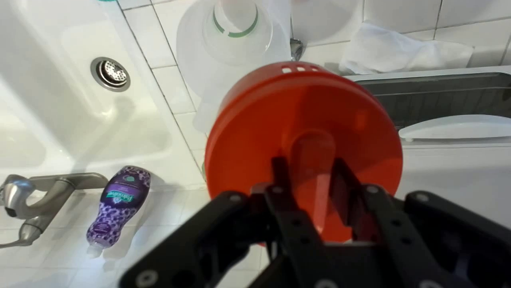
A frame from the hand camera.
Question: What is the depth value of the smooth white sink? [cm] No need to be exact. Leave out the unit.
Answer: 87

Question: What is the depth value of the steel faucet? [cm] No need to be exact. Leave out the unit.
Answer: 81

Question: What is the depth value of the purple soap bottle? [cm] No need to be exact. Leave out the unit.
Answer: 70

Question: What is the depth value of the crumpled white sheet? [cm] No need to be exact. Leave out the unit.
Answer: 49

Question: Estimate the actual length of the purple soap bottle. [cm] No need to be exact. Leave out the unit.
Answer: 23

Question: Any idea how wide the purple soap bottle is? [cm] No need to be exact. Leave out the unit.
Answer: 9

